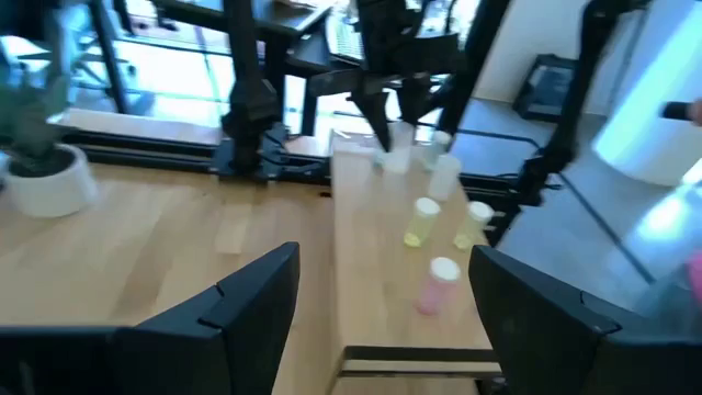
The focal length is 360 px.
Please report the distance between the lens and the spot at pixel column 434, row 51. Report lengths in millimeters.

339 mm

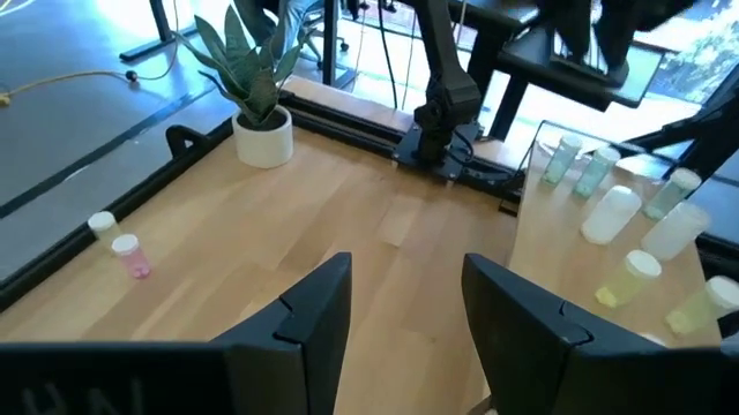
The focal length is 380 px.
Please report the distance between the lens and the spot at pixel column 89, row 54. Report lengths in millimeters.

2625 mm

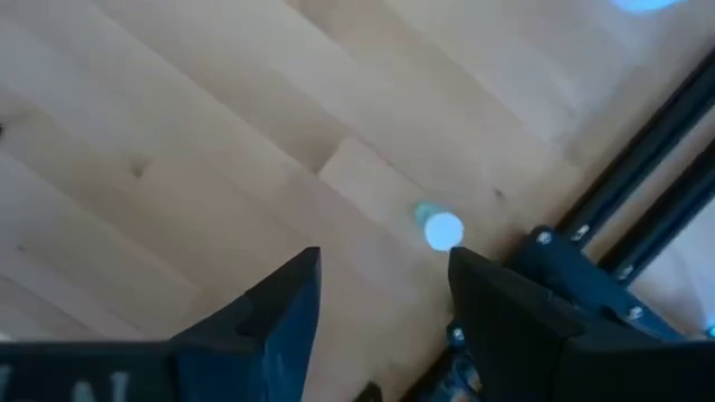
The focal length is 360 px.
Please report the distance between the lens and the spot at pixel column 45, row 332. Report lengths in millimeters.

337 mm

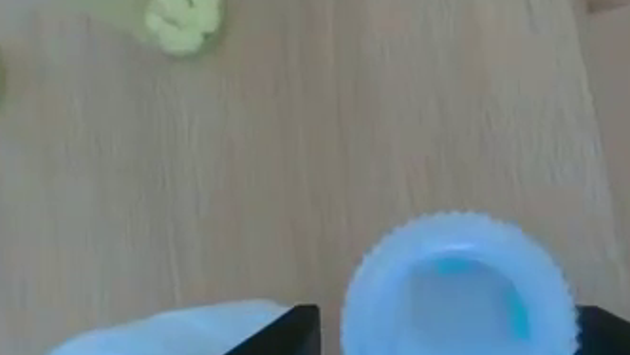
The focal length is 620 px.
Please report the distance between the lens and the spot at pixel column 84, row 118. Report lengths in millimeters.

171 mm

